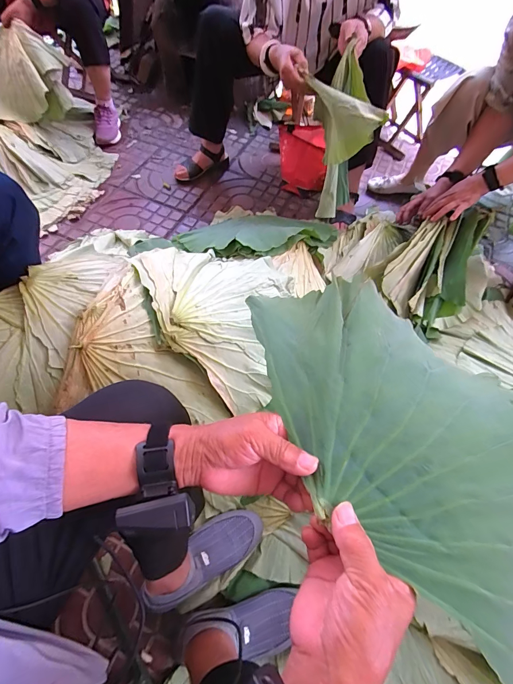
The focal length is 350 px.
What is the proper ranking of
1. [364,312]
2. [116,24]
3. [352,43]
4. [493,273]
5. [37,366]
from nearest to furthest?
[364,312], [37,366], [352,43], [493,273], [116,24]

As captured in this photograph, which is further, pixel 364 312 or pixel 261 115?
pixel 261 115

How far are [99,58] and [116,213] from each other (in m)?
0.770

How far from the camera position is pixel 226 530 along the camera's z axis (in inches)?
29.32

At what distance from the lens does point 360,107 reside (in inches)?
32.60

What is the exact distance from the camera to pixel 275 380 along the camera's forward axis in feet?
1.299

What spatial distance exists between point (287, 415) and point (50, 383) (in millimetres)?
588

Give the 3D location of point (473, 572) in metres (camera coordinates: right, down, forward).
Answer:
(0.180, 0.191, 0.289)

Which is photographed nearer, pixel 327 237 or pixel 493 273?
pixel 327 237

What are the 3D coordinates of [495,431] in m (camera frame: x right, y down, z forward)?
(0.261, 0.097, 0.381)

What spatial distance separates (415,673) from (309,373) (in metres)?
0.697

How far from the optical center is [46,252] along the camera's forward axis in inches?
47.11

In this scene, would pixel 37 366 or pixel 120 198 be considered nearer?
pixel 37 366

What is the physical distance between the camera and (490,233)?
138.7 cm

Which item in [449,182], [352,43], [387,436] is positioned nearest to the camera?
[387,436]

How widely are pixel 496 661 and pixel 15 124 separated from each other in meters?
1.886

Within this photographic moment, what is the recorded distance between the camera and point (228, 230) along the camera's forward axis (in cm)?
111.1

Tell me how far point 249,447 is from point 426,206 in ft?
3.435

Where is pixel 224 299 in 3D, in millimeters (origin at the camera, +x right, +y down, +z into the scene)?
(-78, -101, 837)

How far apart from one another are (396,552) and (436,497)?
0.063m

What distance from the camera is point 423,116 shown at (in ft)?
5.187

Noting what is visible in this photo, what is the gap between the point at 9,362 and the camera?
2.335ft

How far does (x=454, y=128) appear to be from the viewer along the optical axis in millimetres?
1127
